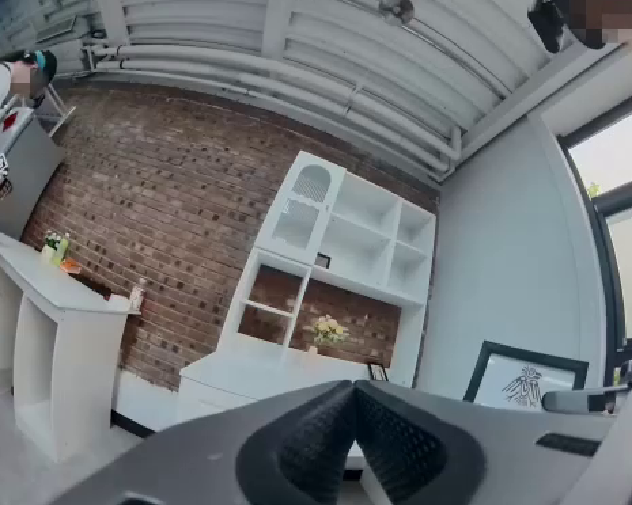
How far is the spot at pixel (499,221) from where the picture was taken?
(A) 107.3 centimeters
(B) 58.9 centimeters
A
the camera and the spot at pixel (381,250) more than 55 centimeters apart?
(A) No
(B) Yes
B
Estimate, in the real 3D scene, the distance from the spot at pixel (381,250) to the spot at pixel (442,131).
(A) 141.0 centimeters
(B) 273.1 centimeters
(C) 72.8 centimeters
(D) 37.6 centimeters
A
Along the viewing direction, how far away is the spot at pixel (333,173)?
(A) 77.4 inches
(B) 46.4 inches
B
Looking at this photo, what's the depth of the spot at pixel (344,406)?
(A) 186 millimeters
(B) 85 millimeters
B
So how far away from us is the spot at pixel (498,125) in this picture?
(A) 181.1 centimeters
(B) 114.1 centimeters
B
